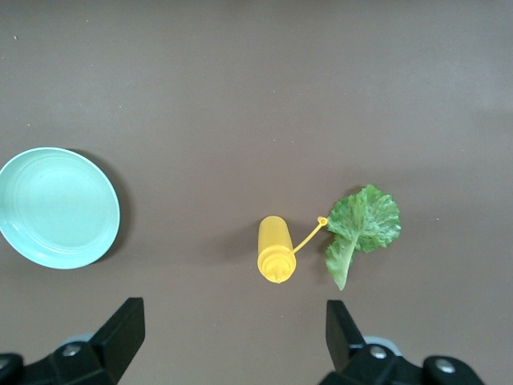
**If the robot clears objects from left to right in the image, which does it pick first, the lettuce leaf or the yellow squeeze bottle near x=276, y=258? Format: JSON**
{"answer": "the yellow squeeze bottle"}

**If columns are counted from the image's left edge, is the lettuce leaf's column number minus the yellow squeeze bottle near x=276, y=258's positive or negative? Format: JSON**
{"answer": "positive"}

